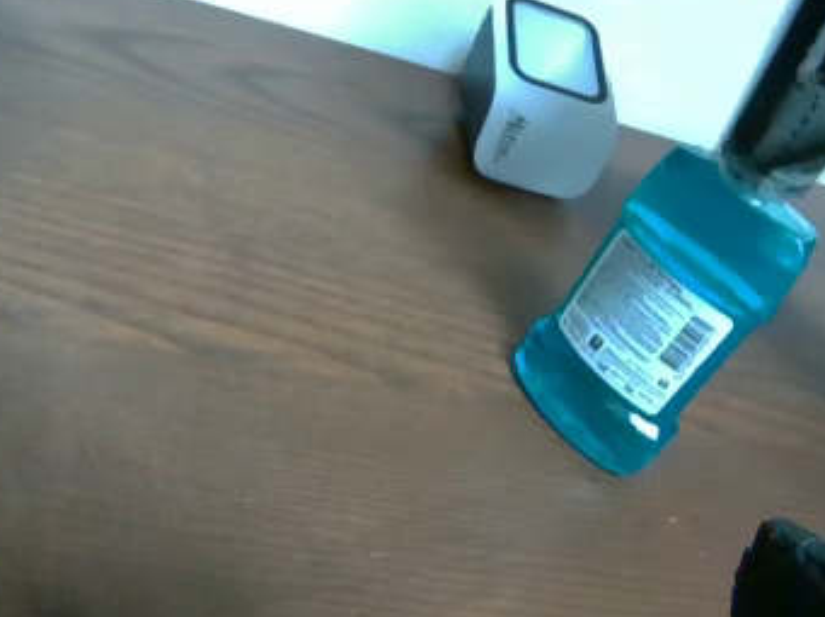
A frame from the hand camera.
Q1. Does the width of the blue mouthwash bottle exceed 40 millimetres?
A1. yep

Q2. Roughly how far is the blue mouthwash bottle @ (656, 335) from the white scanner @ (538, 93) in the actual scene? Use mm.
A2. It's about 218 millimetres.

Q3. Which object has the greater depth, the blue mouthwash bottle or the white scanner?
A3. The white scanner is the more distant one.

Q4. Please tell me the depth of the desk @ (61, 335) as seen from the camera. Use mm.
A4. The desk sits about 306 millimetres away.

